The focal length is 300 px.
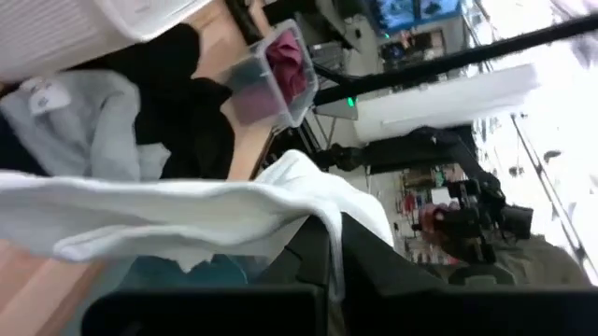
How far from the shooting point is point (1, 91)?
31.0cm

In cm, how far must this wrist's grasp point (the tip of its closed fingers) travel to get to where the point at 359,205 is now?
2.0

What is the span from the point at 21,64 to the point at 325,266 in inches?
14.87

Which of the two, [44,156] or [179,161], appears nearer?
[44,156]

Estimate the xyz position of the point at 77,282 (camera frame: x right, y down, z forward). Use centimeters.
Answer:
(-27.0, 13.5, 36.0)

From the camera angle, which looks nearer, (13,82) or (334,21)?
(13,82)

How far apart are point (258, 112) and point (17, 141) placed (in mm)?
457

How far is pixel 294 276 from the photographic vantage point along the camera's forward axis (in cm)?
6.2

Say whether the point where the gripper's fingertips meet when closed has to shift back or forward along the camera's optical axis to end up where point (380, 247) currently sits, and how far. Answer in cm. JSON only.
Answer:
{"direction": "back", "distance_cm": 3.4}

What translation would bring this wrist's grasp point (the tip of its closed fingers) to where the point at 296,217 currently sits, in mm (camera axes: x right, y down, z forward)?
(-12, -2, 3)

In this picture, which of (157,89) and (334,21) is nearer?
(157,89)

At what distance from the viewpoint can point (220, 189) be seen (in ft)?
0.384

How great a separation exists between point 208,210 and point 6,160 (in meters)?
0.320

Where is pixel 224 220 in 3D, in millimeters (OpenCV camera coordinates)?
(-31, 20, 123)

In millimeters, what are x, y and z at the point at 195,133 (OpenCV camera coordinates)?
(-181, -64, 515)

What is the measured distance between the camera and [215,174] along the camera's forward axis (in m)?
0.561

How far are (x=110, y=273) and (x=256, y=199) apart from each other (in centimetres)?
36.0

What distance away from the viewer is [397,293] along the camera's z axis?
0.054 metres

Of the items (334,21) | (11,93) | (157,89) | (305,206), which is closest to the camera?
(305,206)

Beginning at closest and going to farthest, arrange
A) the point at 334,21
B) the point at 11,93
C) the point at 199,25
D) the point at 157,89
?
the point at 11,93, the point at 157,89, the point at 199,25, the point at 334,21

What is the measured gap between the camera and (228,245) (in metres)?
0.121

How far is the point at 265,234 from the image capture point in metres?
0.120

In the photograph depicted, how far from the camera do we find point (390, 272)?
2.51 inches

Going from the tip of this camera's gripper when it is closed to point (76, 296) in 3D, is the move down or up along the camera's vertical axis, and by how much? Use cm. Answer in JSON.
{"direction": "down", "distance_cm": 13.1}

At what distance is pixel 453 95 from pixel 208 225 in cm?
403.6

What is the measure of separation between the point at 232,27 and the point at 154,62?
1.240 ft

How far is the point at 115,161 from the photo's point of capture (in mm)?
359
